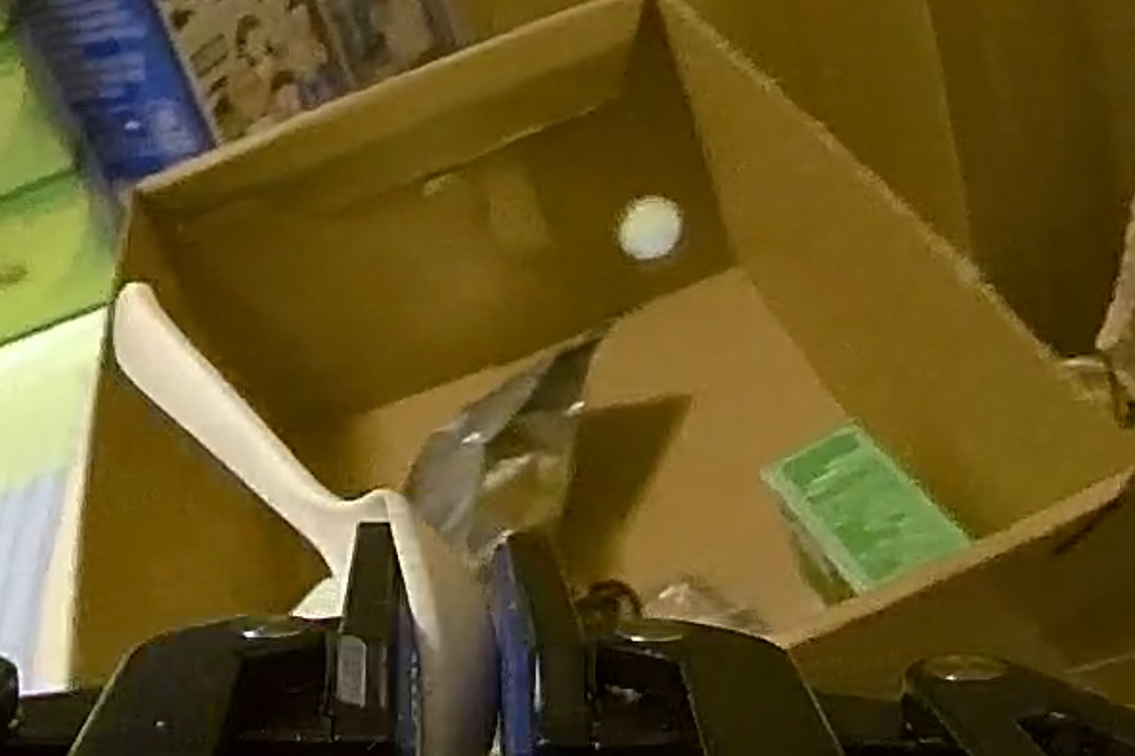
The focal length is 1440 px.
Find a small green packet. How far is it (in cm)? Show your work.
Location: (866, 517)
Opposite edges: (793, 537), (916, 481)
Size in the image = sqrt((916 - 793)^2 + (537 - 481)^2) = 135 px
Real size ≈ 3.5 cm
Depth = focal length * real size / size in the image = 1440 * 3.5 / 135 = 37.3 cm
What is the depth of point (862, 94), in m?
0.943
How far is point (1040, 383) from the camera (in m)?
0.273
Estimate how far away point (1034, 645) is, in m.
0.239
